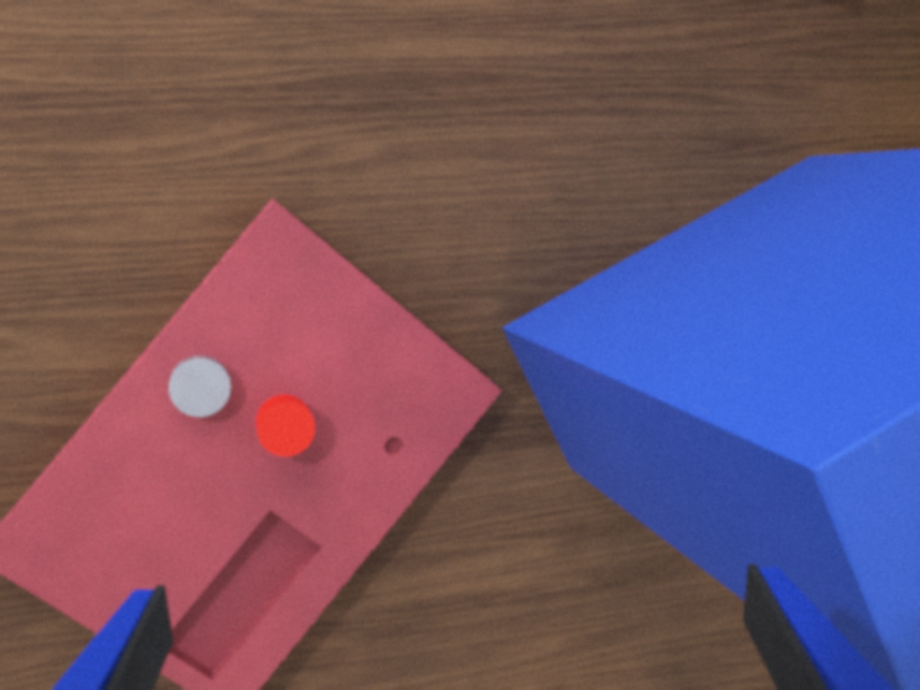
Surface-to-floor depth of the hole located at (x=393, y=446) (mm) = 3
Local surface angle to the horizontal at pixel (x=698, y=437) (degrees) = 90
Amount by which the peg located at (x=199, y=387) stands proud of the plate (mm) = 7
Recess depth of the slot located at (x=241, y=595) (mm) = 8
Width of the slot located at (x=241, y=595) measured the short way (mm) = 28
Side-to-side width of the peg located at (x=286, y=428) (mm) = 22
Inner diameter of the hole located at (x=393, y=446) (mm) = 8
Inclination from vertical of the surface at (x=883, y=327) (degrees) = 0
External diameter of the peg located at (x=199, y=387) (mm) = 23
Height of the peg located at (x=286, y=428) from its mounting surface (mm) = 12
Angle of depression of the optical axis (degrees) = 73
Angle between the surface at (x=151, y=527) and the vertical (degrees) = 90
